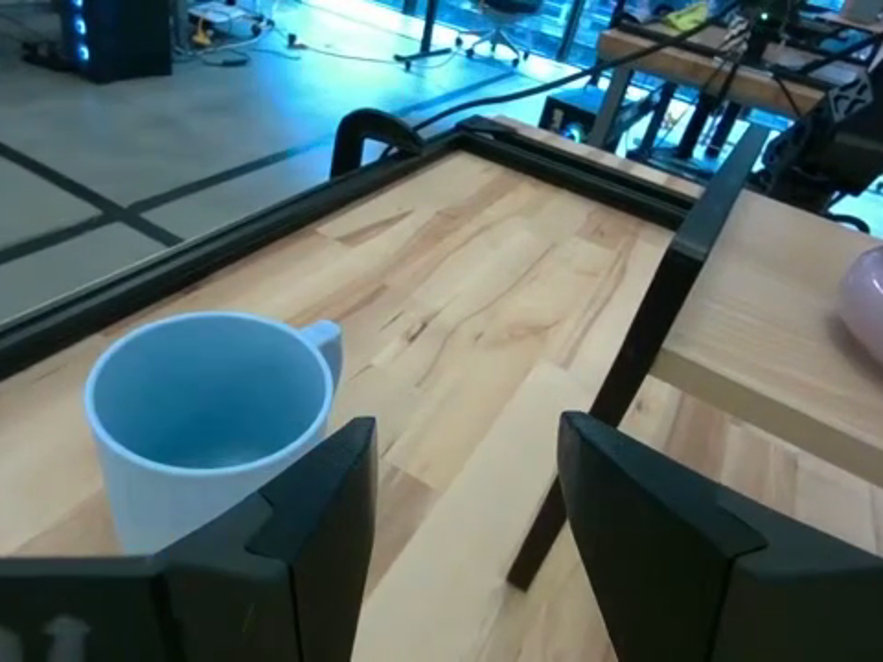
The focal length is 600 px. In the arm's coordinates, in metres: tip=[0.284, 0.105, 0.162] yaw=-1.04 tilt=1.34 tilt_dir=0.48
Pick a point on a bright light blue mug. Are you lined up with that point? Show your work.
Bright light blue mug: pixel (210, 385)
Going straight down, the gripper lands: below the image
Offset right in the image ≈ -0.079 m
Offset up in the image ≈ 0.128 m
Image right, in the arm's axes = (cos(yaw), sin(yaw)) = (cos(-1.04), sin(-1.04)) = (0.506, -0.862)
Image up, in the arm's axes = (-sin(yaw), cos(yaw)) = (0.862, 0.506)
Move = offset right · image right + offset up · image up = -0.079 · (0.506, -0.862) + 0.128 · (0.862, 0.506) = (0.070, 0.133) m
Goal = tip + move = (0.284, 0.105) + (0.070, 0.133) = (0.354, 0.238) m
Distance to move = √(0.070² + 0.133²) = 0.150 m
Lined up (within 0.02 m)? 0.150 ≥ 0.02, so no
